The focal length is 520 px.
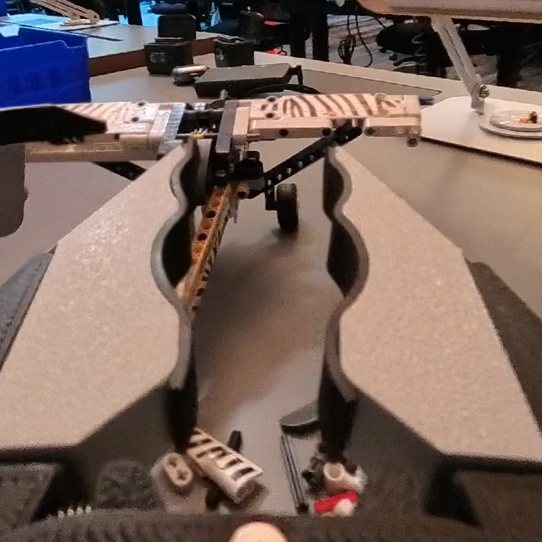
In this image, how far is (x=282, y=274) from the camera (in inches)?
12.80

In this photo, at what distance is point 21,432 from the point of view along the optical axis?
6.8cm

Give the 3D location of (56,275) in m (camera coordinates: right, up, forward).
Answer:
(-0.036, 0.000, 0.089)

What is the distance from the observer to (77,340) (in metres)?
0.078

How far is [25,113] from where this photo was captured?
218mm

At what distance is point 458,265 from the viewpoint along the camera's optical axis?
94 millimetres

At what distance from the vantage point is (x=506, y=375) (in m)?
0.076

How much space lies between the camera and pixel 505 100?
61.1 centimetres

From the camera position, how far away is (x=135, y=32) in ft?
3.839

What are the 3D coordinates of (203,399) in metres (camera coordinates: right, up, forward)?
(-0.031, -0.054, 0.245)

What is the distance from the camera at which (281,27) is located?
3022mm
